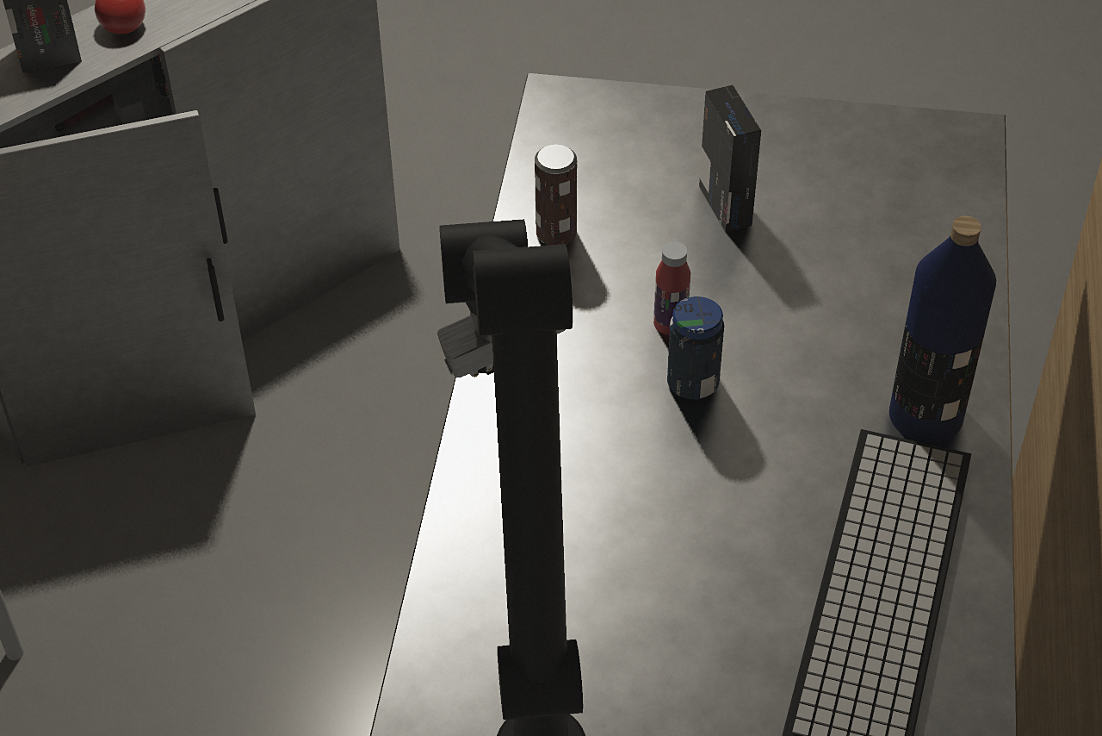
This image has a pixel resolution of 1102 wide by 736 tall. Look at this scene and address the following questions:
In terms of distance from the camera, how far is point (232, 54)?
3.179 meters

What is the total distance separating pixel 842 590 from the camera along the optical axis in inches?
82.11

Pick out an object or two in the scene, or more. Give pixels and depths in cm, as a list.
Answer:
- can [555,195]: 239.2 cm
- box [729,158]: 238.9 cm

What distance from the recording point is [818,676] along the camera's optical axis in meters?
2.009

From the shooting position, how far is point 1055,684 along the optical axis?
102.89 inches

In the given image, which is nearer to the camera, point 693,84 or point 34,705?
point 34,705

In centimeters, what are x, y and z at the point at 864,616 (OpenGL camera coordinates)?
(33.8, -26.8, -205.9)

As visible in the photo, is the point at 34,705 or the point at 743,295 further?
the point at 34,705

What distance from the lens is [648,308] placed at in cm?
238.9

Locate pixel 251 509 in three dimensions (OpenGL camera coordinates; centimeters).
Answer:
(-52.7, -25.0, -336.6)

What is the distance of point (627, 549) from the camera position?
2142 mm

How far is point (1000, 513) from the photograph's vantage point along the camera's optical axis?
7.126 ft

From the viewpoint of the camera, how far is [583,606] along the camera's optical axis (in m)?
2.091

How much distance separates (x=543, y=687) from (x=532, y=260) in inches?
18.46

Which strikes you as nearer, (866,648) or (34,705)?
(866,648)

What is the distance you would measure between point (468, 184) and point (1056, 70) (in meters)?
1.316

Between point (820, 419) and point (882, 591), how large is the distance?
26.2cm

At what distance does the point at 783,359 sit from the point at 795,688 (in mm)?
476
